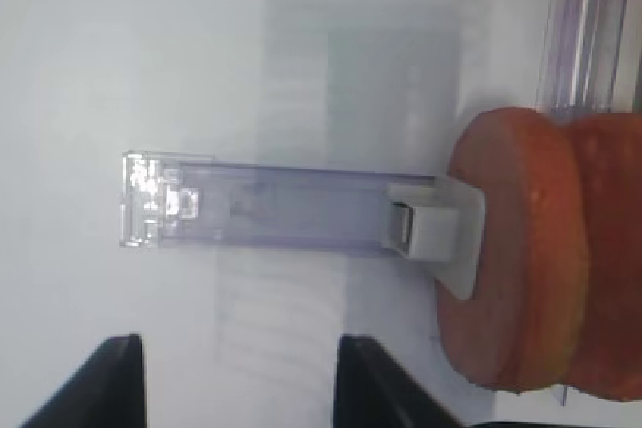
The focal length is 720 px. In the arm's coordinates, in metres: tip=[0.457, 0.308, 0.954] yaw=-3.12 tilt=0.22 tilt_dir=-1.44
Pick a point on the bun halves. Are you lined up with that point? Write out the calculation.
Bun halves: pixel (566, 266)
Where the gripper would land: (245, 202)
Gap right in the image: about 0.087 m
Gap up in the image: about -0.003 m
Image right, in the arm's axes = (cos(yaw), sin(yaw)) = (cos(-3.12), sin(-3.12)) = (-1.000, -0.022)
Image up, in the arm's axes = (-sin(yaw), cos(yaw)) = (0.022, -1.000)
Move = gap right * image right + gap up * image up = 0.087 * (-1.000, -0.022) + (-0.003) * (0.022, -1.000) = (-0.087, 0.001) m
Target = tip + move = (0.457, 0.308) + (-0.087, 0.001) = (0.370, 0.309) m
Distance to move = sqrt((-0.087)^2 + 0.001^2) = 0.087 m
Lined up (within 0.02 m)? 0.087 >= 0.02, so no
